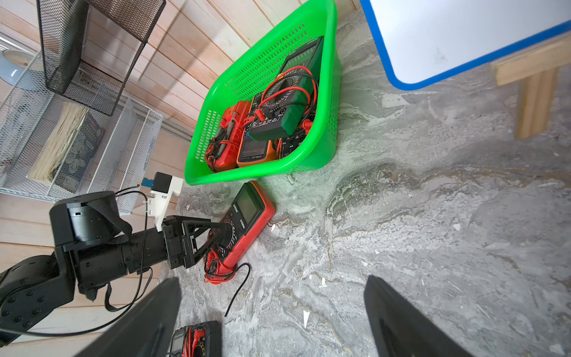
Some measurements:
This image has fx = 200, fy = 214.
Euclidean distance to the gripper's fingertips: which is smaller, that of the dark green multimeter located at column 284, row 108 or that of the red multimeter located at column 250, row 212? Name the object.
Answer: The dark green multimeter
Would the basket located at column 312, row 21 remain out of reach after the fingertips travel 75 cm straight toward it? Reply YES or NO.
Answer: NO
